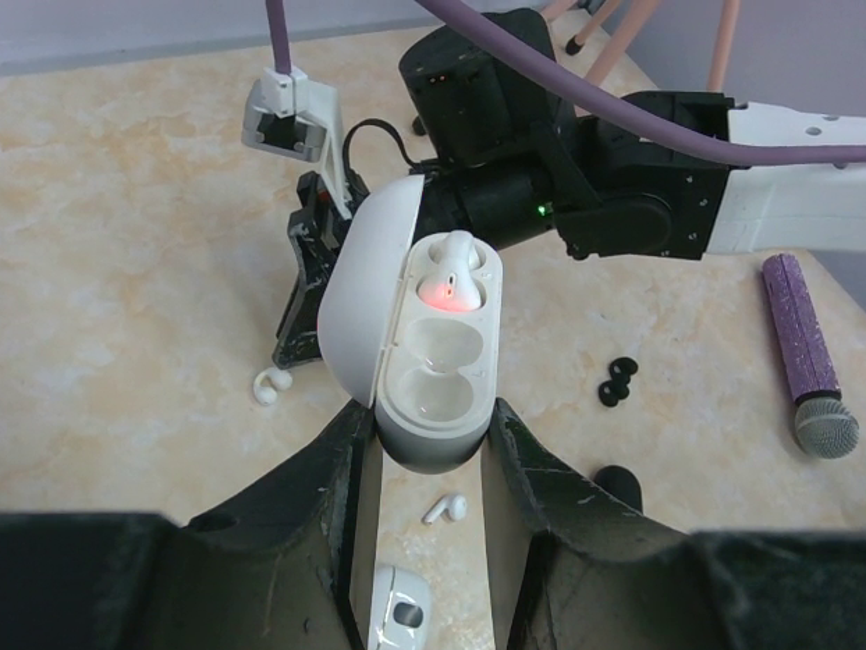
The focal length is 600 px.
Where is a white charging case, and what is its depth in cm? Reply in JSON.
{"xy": [408, 354], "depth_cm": 12.3}
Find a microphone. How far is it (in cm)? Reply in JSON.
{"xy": [826, 425], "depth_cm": 55.0}
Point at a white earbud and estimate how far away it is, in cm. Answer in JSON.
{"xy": [450, 292], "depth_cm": 13.2}
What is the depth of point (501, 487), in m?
0.098
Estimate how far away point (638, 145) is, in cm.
28.6
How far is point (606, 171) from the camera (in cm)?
29.1
